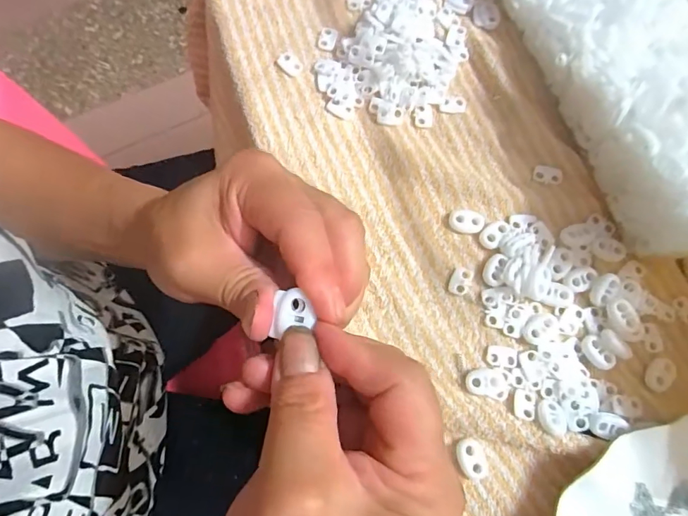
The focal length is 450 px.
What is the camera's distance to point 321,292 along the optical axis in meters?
0.163

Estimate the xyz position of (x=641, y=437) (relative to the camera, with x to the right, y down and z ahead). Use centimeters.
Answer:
(16.7, 10.1, 25.3)

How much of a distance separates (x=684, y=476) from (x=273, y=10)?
0.408m

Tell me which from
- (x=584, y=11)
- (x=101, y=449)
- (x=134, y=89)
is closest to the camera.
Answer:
(x=101, y=449)

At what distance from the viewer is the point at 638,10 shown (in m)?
0.291

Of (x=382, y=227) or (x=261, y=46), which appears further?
(x=261, y=46)

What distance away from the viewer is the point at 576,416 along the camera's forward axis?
0.267 meters

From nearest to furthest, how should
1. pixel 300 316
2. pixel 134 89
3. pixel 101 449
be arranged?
pixel 300 316, pixel 101 449, pixel 134 89

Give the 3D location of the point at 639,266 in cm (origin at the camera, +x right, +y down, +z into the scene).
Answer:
(19.5, 0.5, 29.7)

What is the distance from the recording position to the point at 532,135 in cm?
31.9

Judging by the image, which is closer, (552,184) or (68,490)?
(68,490)

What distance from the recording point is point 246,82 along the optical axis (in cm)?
32.4

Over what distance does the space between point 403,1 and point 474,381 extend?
271 mm

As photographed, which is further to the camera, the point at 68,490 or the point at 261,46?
the point at 261,46

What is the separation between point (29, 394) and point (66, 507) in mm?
48

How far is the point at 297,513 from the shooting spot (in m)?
0.123

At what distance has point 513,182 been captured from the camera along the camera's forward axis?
1.025 ft

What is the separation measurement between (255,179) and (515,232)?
0.186 meters

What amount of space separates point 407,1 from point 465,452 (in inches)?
12.34

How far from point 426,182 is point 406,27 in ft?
0.371

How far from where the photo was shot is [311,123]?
317mm

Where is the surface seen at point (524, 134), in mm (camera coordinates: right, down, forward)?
(128, -88, 320)

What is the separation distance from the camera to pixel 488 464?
26.5 centimetres
